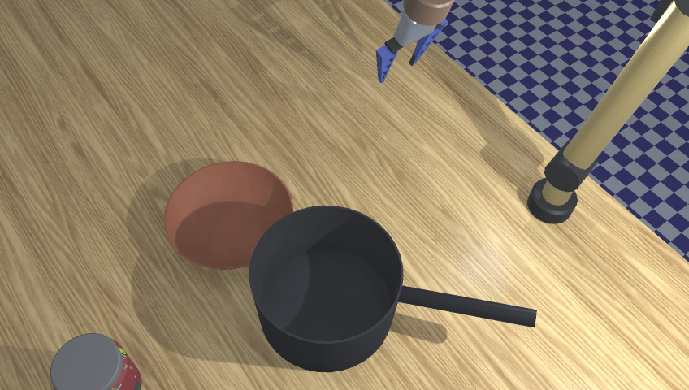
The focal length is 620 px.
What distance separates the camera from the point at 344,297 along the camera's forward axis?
0.91 meters

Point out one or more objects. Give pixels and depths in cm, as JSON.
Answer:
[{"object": "bowl", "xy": [224, 213], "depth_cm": 98.2}]

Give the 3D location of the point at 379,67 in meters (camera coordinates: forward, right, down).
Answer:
(0.978, 0.056, -0.201)

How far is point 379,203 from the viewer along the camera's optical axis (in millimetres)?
1006

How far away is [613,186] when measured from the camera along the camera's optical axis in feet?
6.23

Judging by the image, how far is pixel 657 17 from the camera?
7.574ft

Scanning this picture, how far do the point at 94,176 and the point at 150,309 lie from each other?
0.27 m

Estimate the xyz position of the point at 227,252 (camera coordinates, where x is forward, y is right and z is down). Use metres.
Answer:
(0.943, -0.178, 0.087)

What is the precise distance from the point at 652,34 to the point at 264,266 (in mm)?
564

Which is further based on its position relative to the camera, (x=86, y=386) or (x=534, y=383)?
(x=534, y=383)

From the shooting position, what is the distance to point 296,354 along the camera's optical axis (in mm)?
808

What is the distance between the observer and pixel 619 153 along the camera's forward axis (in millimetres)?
1973

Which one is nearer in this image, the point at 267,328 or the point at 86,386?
the point at 86,386

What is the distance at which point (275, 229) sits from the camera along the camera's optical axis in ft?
2.79

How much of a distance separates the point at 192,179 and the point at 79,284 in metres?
0.23

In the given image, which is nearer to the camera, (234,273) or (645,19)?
(234,273)

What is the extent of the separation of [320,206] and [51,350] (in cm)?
41.8

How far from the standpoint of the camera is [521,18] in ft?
7.63
